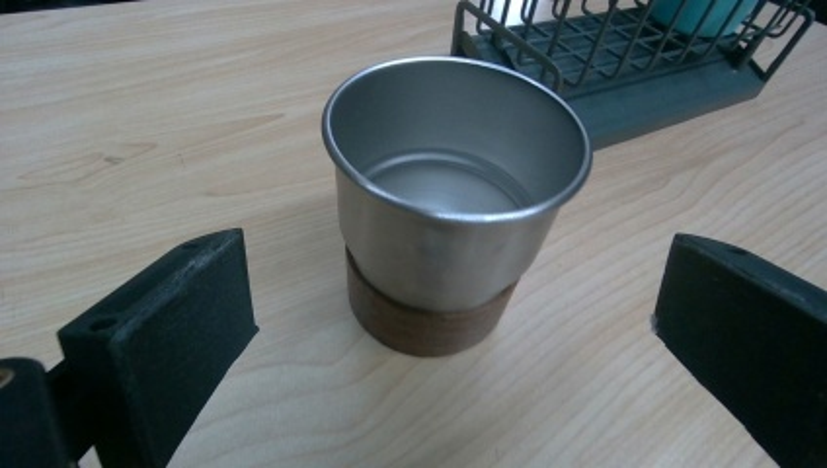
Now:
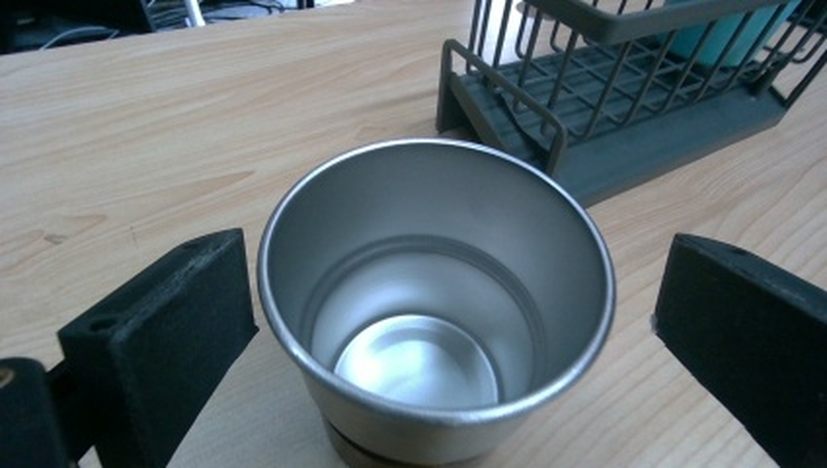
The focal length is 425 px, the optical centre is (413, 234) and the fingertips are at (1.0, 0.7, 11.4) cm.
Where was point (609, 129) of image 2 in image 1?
[602, 87]
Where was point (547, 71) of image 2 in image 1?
[548, 33]
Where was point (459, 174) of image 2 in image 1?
[473, 90]
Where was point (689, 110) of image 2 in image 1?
[676, 76]
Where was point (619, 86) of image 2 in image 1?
[610, 48]
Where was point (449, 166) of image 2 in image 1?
[466, 83]
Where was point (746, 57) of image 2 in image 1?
[722, 27]
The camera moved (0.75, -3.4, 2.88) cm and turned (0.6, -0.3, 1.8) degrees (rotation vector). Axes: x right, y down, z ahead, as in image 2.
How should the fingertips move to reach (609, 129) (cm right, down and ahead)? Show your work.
In image 1: (602, 87)
Lens distortion: small
Corrected for the turn = (602, 87) rotated by (-0.6, 0.3, -1.8) degrees = (599, 86)
Disparity in y = 86 - 129 = -43 px
Pixels from centre = 86 - 234 = -148 px
Depth = (focal length × move down - pixels from centre × move ahead) / disparity = (425 × (-3.4) - (-148) × 2.88) / (-43) = (-1445 - (-426.24)) / (-43) = -1018.76 / (-43) = 23.7 cm
Right of the camera = (x - centre x) × depth / focal length = (609 - 413) × 23.7 / 425 = 10.9 cm
Down from the camera = (y - centre y) × depth / focal length = (129 - 234) × 23.7 / 425 = -5.9 cm
Offset = (right, down, depth) - fingertips = (10.9, -5.9, 23.7) - (1.0, 0.7, 11.4) = (9.9, -6.6, 12.3) cm
Between the fingers? no
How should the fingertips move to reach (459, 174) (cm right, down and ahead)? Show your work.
In image 1: (473, 90)
Lens distortion: small
Corrected for the turn = (473, 90) rotated by (-0.6, 0.3, -1.8) degrees = (471, 93)
Disparity in y = 93 - 174 = -81 px
Pixels from centre = 93 - 234 = -141 px
Depth = (focal length × move down - pixels from centre × move ahead) / disparity = (425 × (-3.4) - (-141) × 2.88) / (-81) = (-1445 - (-406.08)) / (-81) = -1038.92 / (-81) = 12.8 cm
Right of the camera = (x - centre x) × depth / focal length = (459 - 413) × 12.8 / 425 = 1.4 cm
Down from the camera = (y - centre y) × depth / focal length = (174 - 234) × 12.8 / 425 = -1.8 cm
Offset = (right, down, depth) - fingertips = (1.4, -1.8, 12.8) - (1.0, 0.7, 11.4) = (0.4, -2.5, 1.4) cm
Between the fingers? no
